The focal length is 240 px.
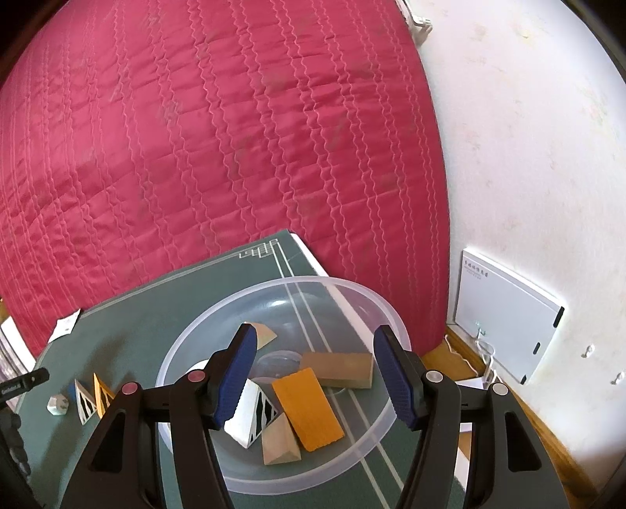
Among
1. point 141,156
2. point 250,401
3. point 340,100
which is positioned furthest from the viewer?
point 340,100

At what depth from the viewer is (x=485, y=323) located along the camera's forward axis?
2.167 feet

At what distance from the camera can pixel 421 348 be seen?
89.2 cm

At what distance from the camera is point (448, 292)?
83.0cm

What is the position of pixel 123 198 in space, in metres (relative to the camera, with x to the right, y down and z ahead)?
(-0.436, -0.152, 0.408)

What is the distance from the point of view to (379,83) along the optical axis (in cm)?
46.8

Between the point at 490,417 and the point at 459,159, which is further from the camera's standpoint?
the point at 459,159

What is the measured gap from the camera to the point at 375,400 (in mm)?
159

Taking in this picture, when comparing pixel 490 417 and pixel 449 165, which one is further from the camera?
pixel 449 165

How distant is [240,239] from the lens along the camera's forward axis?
53.0cm

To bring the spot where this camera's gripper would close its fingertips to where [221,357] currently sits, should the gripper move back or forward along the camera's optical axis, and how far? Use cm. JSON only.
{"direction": "back", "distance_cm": 4.2}

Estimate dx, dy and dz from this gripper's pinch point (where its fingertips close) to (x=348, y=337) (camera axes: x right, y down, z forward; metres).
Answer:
(0.033, 0.034, 0.097)

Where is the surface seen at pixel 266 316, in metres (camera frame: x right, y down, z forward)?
(-0.056, 0.059, 0.272)

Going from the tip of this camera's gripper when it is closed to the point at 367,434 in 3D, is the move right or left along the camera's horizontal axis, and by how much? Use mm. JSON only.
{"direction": "right", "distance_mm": 29}

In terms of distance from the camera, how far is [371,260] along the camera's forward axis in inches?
25.20

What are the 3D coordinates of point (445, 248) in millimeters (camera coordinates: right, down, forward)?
(447, -56, 731)

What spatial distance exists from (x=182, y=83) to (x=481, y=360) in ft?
4.12

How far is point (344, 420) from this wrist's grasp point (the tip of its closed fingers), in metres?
0.08

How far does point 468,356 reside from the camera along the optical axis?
789 mm

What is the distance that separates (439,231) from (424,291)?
213 millimetres

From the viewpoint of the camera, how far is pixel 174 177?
0.43 meters

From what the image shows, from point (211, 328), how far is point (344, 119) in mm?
512

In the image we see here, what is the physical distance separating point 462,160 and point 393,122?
0.777 feet

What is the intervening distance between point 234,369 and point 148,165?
0.53m

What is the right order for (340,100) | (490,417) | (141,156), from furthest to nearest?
(340,100), (141,156), (490,417)

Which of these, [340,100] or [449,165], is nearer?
[340,100]

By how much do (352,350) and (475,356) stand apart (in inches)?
33.72
